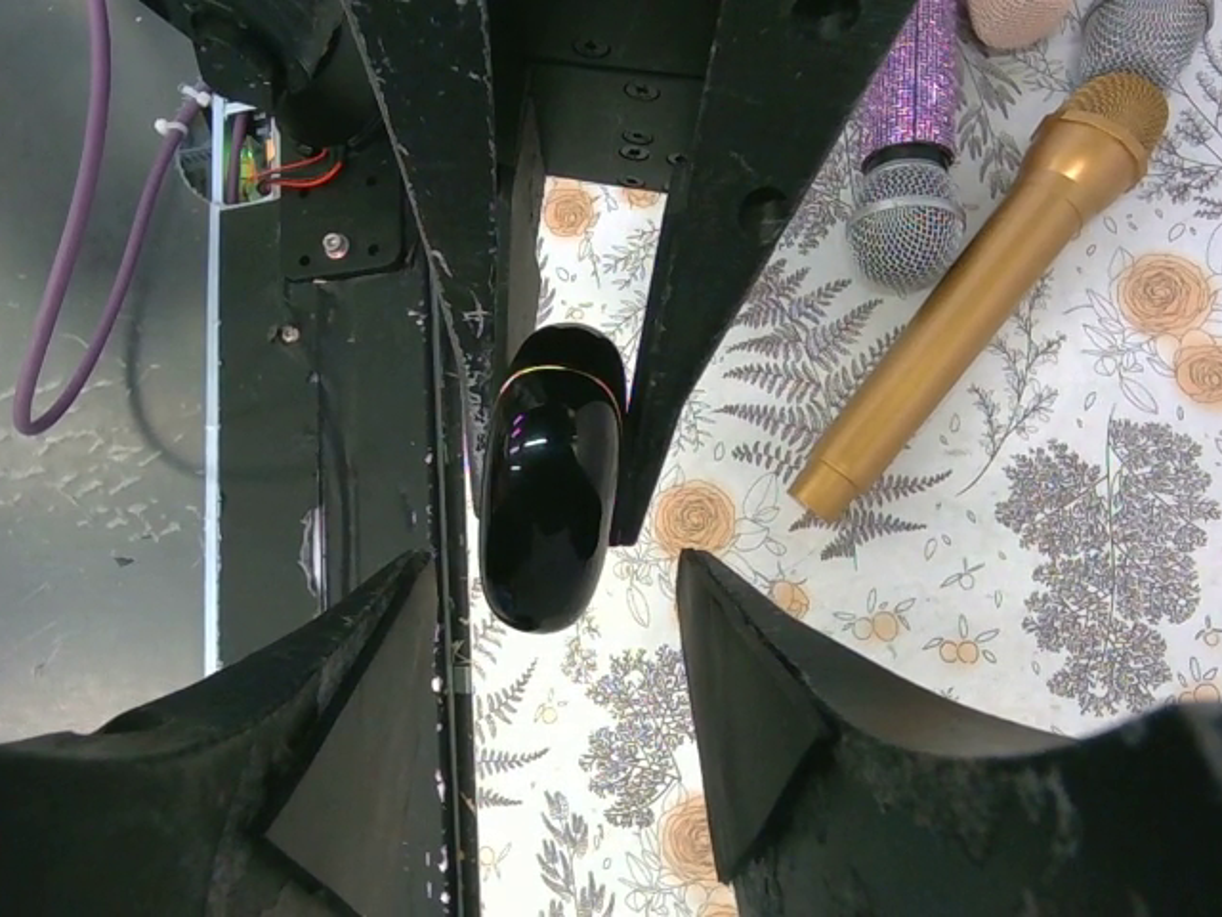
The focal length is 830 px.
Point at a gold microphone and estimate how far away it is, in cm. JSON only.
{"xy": [1083, 167], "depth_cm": 35.0}
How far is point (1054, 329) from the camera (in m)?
0.381
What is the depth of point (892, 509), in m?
0.383
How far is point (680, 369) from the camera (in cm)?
14.5
